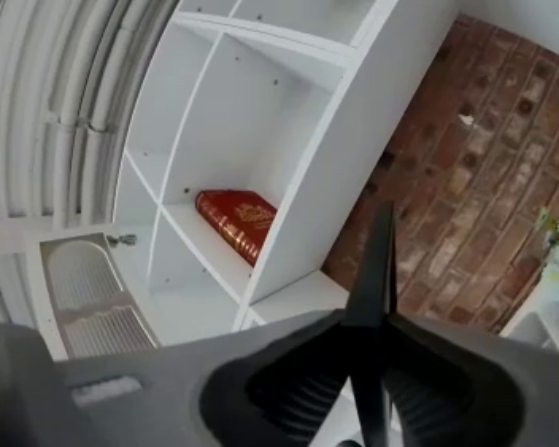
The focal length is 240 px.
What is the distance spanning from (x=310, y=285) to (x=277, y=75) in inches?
20.07

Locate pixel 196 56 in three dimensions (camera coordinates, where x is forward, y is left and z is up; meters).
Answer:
(0.675, 0.292, 0.499)

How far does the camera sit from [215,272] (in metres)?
0.462

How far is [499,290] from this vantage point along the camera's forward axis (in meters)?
0.384

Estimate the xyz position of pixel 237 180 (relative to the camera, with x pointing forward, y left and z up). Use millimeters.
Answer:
(687, 119, 117)

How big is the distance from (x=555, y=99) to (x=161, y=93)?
1053 millimetres

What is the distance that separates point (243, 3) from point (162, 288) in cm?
73.8

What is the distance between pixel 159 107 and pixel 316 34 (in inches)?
20.50

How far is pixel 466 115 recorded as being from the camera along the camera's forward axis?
1.263 ft

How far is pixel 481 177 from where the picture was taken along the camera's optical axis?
0.383 meters

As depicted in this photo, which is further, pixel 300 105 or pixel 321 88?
pixel 300 105

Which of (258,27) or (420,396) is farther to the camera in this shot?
(258,27)

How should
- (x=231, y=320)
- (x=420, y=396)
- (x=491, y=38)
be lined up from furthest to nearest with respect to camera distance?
(x=231, y=320) > (x=491, y=38) > (x=420, y=396)

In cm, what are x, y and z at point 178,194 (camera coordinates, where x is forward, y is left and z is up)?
(59.2, 24.3, 6.4)

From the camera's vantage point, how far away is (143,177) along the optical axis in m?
0.641

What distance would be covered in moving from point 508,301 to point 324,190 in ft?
1.614

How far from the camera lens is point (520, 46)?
0.881ft

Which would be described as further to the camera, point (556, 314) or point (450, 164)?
point (450, 164)

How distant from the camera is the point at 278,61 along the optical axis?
45.2 cm

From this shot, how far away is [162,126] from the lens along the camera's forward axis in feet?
2.500

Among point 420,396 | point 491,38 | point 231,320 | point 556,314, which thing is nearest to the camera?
point 420,396

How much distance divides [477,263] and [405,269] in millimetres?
172

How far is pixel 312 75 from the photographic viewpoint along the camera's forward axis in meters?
0.426
